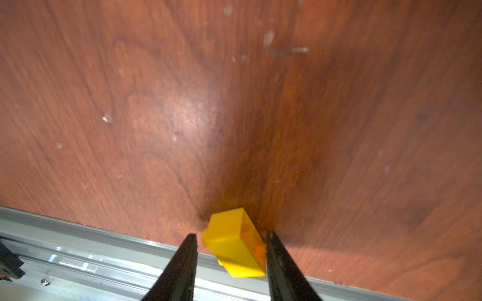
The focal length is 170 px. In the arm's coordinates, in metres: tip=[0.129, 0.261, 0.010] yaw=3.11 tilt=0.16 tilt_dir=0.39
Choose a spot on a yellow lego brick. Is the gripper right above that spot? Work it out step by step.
Yellow lego brick: at (232, 247)
Spot straight below the gripper: (233, 244)
Offset right in the image ≈ 0.001 m
Offset up in the image ≈ 0.014 m
Image right, in the arm's axes = (cos(yaw), sin(yaw)) = (cos(3.11), sin(3.11)) = (-1.000, 0.032)
Image up, in the arm's axes = (-sin(yaw), cos(yaw)) = (-0.032, -1.000)
Move = offset right × image right + offset up × image up = 0.001 × (-1.000, 0.032) + 0.014 × (-0.032, -1.000) = (-0.001, -0.014) m
Goal = tip + move = (0.129, 0.261) + (-0.001, -0.014) = (0.128, 0.247) m
Distance to move = √((-0.001)² + (-0.014)²) = 0.014 m
Lined up (within 0.02 m)? 0.014 < 0.02, so yes
